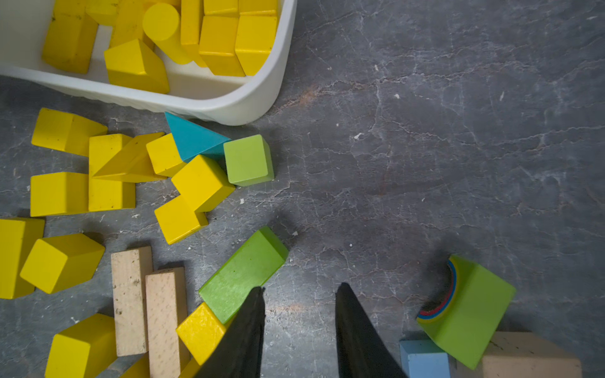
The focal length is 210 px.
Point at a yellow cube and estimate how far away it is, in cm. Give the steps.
Pixel: (200, 330)
Edge pixels: (186, 346), (218, 320)
Size in pixels = sqrt((218 - 186)**2 + (346 - 320)**2) = 41 px
Physical size ~ 2.8 cm
Distance from the camera = focal length * physical size / size in pixels = 210 * 2.8 / 41 = 14.3 cm
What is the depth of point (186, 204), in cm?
17.3
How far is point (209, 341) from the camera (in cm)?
14.9
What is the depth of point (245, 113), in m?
0.154
